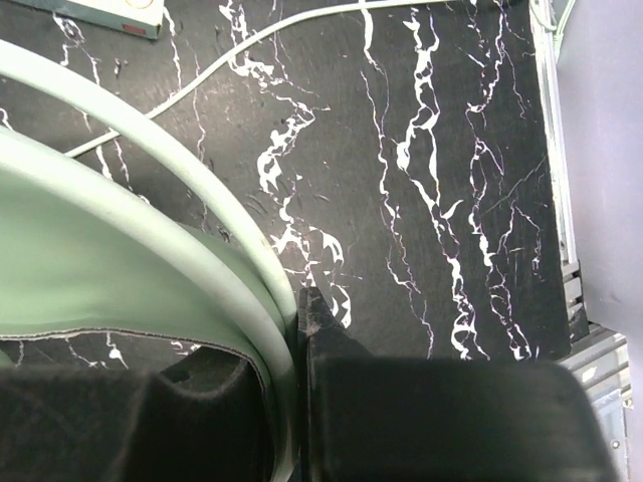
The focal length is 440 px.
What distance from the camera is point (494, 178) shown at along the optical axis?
0.373 metres

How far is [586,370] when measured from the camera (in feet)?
1.500

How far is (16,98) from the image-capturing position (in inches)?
9.67

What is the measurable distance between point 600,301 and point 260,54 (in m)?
0.423

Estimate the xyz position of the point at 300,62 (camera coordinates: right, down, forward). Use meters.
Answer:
(-0.014, -0.122, 0.300)

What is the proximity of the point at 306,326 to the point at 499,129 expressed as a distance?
32.4 cm

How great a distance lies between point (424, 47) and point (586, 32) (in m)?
0.162

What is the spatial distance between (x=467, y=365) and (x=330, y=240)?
11.63 inches

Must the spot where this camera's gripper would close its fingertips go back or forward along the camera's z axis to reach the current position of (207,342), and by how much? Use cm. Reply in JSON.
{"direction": "back", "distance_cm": 5.9}

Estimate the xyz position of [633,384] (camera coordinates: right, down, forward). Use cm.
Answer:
(33.6, 15.4, 47.0)

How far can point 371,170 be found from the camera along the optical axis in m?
0.332

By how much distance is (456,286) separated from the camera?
379 mm

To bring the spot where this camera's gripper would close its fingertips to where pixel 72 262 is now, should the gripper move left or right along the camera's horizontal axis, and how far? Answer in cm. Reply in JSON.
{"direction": "left", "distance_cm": 3.7}

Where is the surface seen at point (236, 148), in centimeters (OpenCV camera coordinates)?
(-5.8, -6.3, 29.4)

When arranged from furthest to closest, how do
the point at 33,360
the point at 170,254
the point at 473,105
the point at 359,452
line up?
the point at 473,105 → the point at 33,360 → the point at 170,254 → the point at 359,452

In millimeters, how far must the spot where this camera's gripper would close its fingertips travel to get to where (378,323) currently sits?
222

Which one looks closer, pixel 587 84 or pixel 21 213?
pixel 21 213

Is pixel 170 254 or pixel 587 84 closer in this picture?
pixel 170 254

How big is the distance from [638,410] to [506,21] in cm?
42.7

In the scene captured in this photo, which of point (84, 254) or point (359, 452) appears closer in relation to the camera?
point (359, 452)

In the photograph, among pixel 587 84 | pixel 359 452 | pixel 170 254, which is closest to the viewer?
pixel 359 452

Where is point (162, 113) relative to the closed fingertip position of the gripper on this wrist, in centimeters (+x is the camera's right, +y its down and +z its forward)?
(-9.0, -10.0, 12.6)

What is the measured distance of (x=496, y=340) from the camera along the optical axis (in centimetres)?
40.7

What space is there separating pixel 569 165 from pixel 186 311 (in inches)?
17.83

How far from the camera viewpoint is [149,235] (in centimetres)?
7.8

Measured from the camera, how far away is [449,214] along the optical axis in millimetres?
363

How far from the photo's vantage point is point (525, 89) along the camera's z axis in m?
0.369
